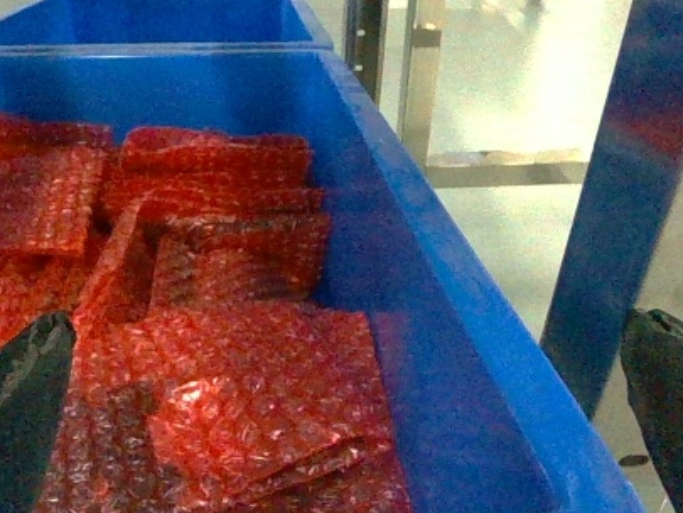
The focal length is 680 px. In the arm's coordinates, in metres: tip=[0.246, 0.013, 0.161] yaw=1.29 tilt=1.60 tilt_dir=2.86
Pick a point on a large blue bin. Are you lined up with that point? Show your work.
Large blue bin: at (518, 490)
Where the gripper would land if lowered vertically: below the image
Offset right in the image ~ 0.043 m
Offset up in the image ~ 0.021 m
Image right, in the arm's axes = (cos(yaw), sin(yaw)) = (cos(1.29), sin(1.29)) = (0.277, 0.961)
Image up, in the arm's axes = (-sin(yaw), cos(yaw)) = (-0.961, 0.277)
Move = offset right * image right + offset up * image up = 0.043 * (0.277, 0.961) + 0.021 * (-0.961, 0.277) = (-0.008, 0.047) m
Goal = tip + move = (0.246, 0.013) + (-0.008, 0.047) = (0.238, 0.060) m
Length of the move = sqrt((-0.008)**2 + 0.047**2) = 0.048 m
Lined up (within 0.02 m)? 0.048 >= 0.02, so no
